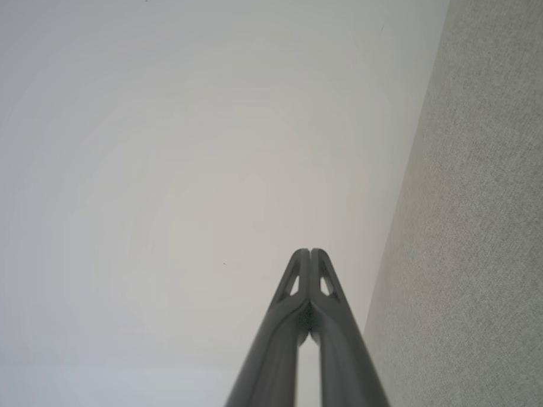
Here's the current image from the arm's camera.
Checking pixel 210,239 against pixel 233,53, the one with less depth is pixel 233,53.
From the lens, pixel 259,66 is about 0.479 m away.
Between pixel 26,45 and pixel 416,253, the more distant from the lens is pixel 26,45.
The estimated distance from pixel 259,66 to pixel 210,239 is 0.344 m.
